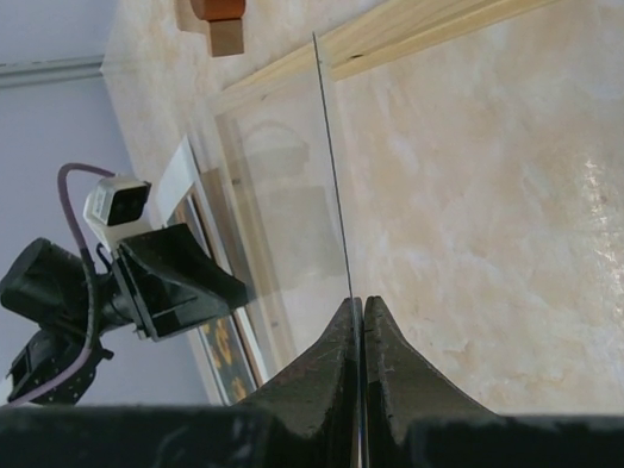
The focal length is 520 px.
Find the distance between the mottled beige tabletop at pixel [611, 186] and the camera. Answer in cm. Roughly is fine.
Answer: 16
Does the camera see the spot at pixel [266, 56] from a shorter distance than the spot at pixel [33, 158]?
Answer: Yes
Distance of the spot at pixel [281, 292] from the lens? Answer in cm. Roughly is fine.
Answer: 47
